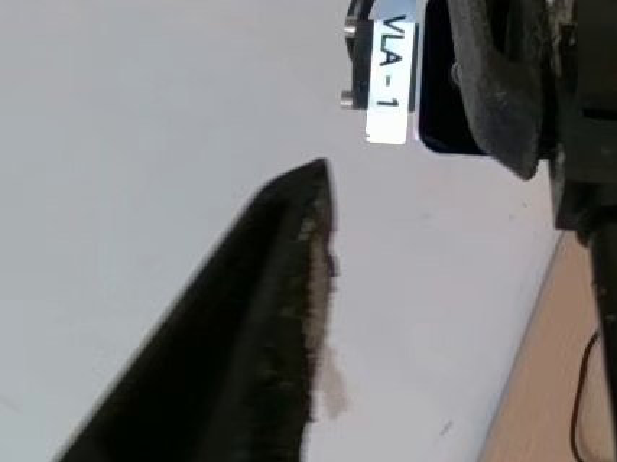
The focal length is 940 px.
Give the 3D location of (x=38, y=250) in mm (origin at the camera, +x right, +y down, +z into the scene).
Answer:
(-123, 9, 478)

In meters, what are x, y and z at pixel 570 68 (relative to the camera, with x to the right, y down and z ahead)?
(0.034, -0.021, 0.120)

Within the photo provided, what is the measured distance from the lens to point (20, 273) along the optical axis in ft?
1.55

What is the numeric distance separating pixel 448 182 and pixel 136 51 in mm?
217

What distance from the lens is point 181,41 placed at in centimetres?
54.1

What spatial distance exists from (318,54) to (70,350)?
0.23m

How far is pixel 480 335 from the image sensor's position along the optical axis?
617 mm

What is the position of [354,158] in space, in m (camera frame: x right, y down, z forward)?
(0.031, -0.045, 0.591)

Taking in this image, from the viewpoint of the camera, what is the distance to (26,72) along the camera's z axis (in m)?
0.49

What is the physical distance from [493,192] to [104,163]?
0.27m

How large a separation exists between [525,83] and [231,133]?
1.416 ft

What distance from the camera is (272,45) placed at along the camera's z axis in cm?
57.2

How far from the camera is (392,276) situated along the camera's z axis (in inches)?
23.09

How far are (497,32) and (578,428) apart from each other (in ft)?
1.50

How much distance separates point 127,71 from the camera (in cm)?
51.9

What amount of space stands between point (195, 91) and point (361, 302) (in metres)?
0.15

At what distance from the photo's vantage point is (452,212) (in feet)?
2.04

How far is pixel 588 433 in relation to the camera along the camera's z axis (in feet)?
1.75
